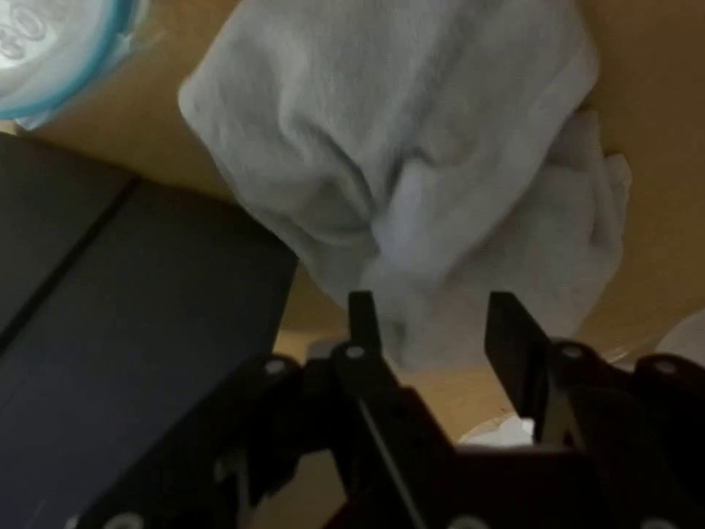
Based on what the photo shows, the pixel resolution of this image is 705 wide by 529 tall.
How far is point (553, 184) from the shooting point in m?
0.230

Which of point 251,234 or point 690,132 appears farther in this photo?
point 251,234

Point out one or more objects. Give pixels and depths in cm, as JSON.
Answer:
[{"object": "crumpled pale grey towel", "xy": [416, 169], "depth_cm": 21.0}]

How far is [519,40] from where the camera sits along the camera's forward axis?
20.3 cm

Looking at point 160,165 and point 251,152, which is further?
point 160,165

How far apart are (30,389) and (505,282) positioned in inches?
7.73

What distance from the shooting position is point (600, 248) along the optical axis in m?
0.245

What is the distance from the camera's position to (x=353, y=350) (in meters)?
0.127

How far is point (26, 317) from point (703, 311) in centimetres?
34.9

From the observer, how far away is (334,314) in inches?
14.53

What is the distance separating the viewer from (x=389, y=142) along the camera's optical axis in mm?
209

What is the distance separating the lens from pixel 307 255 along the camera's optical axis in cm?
26.6

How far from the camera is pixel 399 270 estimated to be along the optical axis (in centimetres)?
23.2

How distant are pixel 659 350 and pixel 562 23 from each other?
8.59 inches

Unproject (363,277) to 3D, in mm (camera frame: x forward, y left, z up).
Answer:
(251, -5, -6)

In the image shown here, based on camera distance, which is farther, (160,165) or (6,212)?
(160,165)

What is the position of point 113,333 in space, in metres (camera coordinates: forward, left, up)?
(0.224, 0.101, -0.029)

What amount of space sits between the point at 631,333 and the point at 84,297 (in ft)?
1.016
